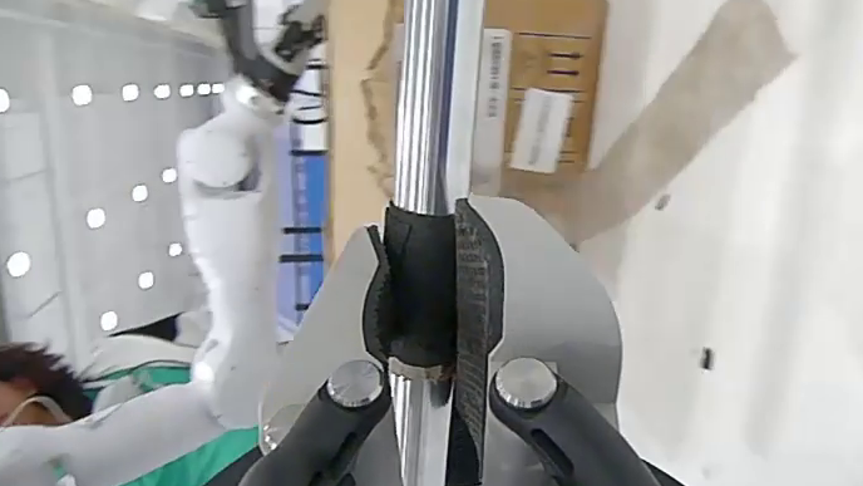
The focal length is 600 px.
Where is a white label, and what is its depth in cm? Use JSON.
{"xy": [543, 118], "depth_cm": 38.6}
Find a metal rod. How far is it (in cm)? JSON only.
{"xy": [427, 128], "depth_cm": 11.6}
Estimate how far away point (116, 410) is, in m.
0.709
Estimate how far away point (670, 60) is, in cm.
29.9
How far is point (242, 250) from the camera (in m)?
0.714
